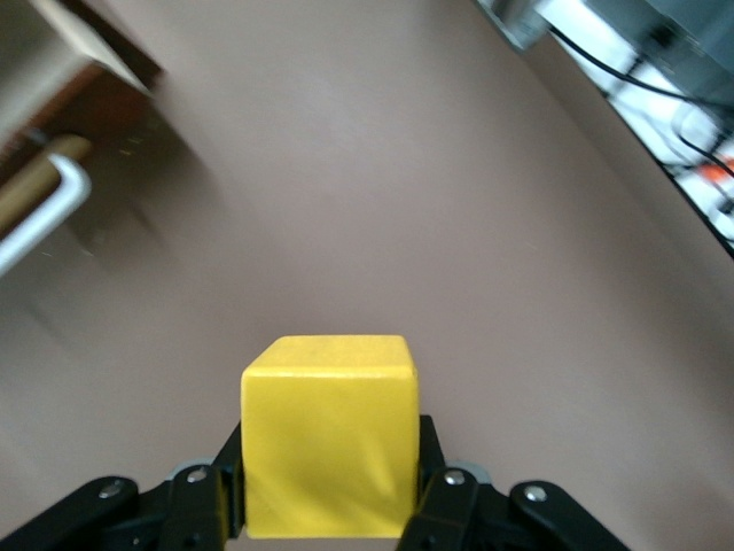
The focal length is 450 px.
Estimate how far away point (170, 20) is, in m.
0.489
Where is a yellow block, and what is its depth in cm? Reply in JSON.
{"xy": [329, 402], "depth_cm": 12.3}
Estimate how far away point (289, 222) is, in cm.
49.6
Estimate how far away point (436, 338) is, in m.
0.497
